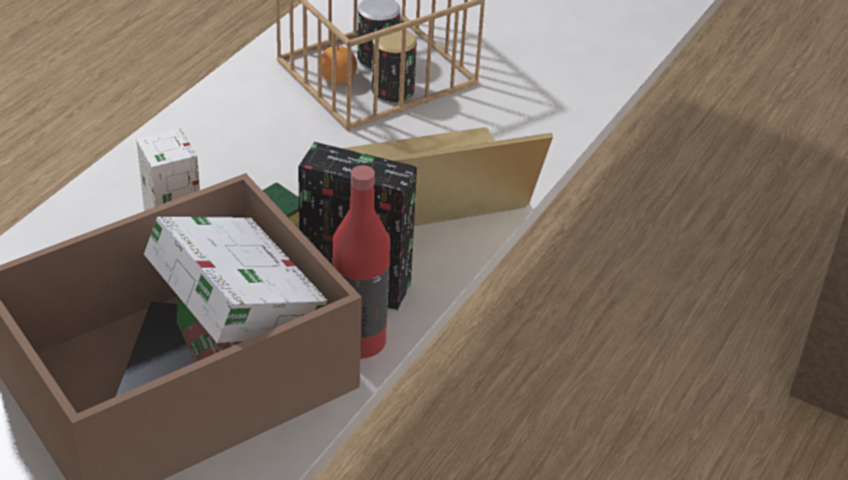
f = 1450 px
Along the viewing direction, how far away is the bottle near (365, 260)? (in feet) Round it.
Roughly 6 feet
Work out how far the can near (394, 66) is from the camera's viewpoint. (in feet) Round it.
Roughly 8 feet
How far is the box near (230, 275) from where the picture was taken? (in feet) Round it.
Roughly 6 feet
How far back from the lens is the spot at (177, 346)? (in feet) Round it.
Roughly 6 feet
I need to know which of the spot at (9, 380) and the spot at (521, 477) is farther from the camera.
The spot at (521, 477)
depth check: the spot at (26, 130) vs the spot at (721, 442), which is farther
The spot at (26, 130)
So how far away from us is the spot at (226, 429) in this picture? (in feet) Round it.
Roughly 6 feet
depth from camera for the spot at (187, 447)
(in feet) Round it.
Roughly 6 feet
